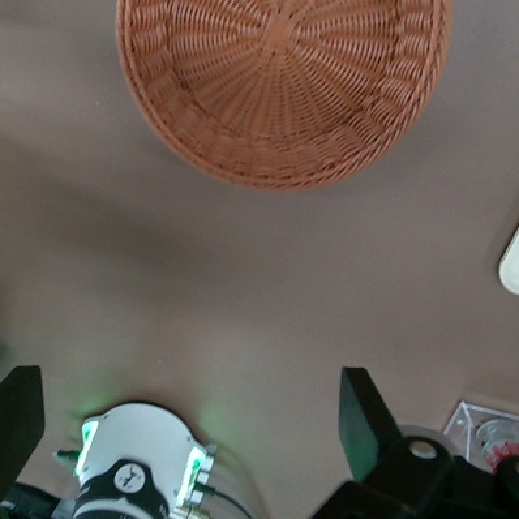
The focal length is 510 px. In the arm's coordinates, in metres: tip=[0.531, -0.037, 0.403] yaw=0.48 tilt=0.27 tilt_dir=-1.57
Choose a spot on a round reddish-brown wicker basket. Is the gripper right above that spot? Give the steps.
Round reddish-brown wicker basket: pixel (283, 17)
Spot straight below the gripper: (266, 113)
Gap right in the picture ≈ 0.015 m
Gap up in the picture ≈ 0.094 m
Picture right, in the arm's axes = (cos(yaw), sin(yaw)) = (cos(0.48), sin(0.48)) = (0.887, 0.462)
Picture up, in the arm's axes = (-sin(yaw), cos(yaw)) = (-0.462, 0.887)
Move = gap right · picture right + gap up · picture up = 0.015 · (0.887, 0.462) + 0.094 · (-0.462, 0.887) = (-0.030, 0.090) m
Target = tip + move = (0.531, -0.037) + (-0.030, 0.090) = (0.501, 0.053) m
Length of the move = √((-0.030)² + 0.090²) = 0.095 m
Lined up (within 0.02 m)? 0.095 ≥ 0.02, so no
